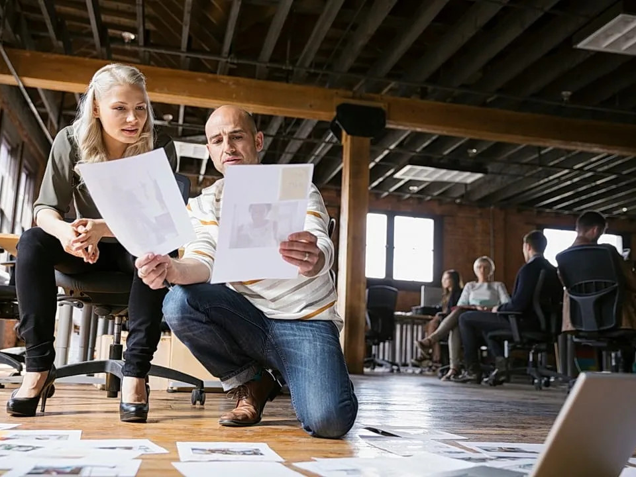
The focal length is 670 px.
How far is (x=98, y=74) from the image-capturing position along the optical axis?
6.28 ft

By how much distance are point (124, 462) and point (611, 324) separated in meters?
3.72

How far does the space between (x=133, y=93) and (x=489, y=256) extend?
1087 centimetres

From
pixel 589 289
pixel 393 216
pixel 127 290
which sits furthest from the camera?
pixel 393 216

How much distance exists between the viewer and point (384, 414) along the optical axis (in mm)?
2515

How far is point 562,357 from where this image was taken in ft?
18.6

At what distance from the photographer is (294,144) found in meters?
9.45

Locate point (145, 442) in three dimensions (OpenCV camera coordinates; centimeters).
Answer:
(-36, 43, 139)

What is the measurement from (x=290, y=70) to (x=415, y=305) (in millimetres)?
6008

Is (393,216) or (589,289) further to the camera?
(393,216)

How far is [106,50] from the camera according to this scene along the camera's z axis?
6.26 m

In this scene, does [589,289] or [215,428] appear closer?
[215,428]

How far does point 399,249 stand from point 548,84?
521cm

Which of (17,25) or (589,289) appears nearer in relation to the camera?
(589,289)

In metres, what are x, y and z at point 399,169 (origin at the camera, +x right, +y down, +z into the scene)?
(1.21, -1.03, 9.94)

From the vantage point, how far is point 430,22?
5.54 metres

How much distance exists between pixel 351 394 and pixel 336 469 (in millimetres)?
540

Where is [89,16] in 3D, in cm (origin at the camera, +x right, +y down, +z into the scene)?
(-190, -185, 554)

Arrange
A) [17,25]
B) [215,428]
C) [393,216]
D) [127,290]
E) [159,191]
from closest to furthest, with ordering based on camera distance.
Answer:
[159,191], [215,428], [127,290], [17,25], [393,216]

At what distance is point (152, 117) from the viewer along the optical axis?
2027 millimetres

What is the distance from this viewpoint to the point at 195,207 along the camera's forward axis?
1.94 metres

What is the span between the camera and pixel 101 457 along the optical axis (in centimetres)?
116

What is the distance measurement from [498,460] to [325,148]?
26.5 ft
